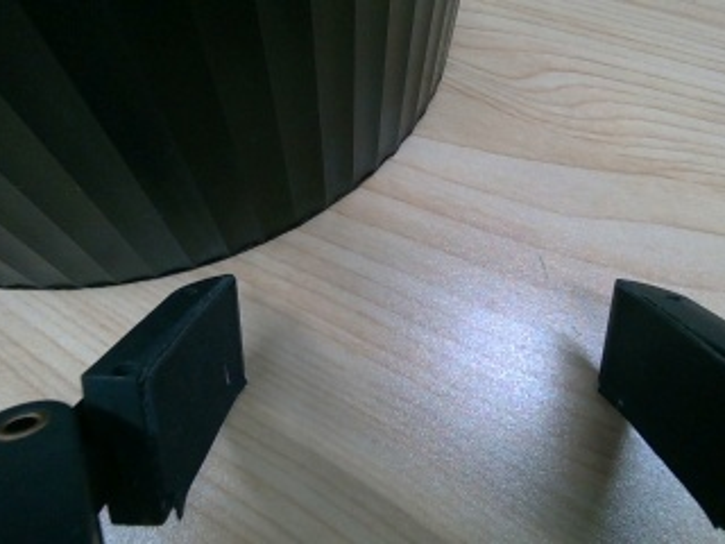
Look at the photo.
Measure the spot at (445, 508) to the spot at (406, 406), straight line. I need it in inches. About 0.8 in.
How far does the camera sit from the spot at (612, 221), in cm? Close to 12.1 cm.
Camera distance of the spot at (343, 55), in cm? About 8.8 cm.
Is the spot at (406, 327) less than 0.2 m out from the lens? yes
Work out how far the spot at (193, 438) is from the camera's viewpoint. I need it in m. About 0.071 m from the camera.
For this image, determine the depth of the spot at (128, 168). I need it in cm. The spot at (128, 168) sits about 8.3 cm away.
